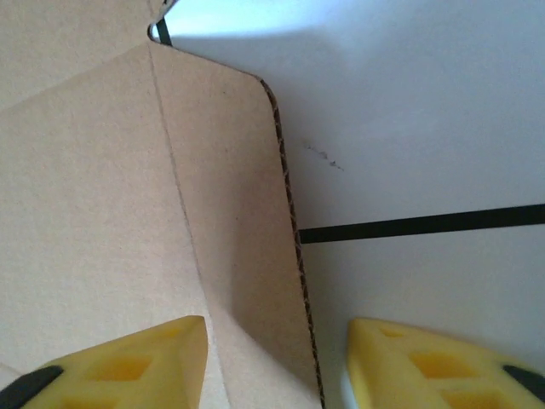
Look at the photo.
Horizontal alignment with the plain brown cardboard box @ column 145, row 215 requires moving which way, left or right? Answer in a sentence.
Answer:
The plain brown cardboard box @ column 145, row 215 lies to the gripper's left.
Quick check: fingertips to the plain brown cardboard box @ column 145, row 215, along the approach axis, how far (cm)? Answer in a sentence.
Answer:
In the pointing direction, the distance still to close between the jaws and the plain brown cardboard box @ column 145, row 215 is 3.6cm.
